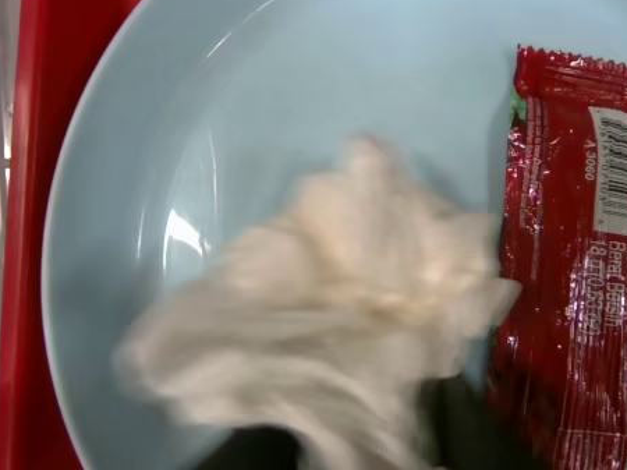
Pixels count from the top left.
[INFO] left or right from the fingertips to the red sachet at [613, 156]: right
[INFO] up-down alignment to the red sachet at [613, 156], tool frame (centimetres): 4 up
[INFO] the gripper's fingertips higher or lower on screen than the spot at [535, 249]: lower
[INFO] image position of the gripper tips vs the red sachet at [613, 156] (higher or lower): lower
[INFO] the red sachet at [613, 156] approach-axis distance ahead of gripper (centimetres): 4
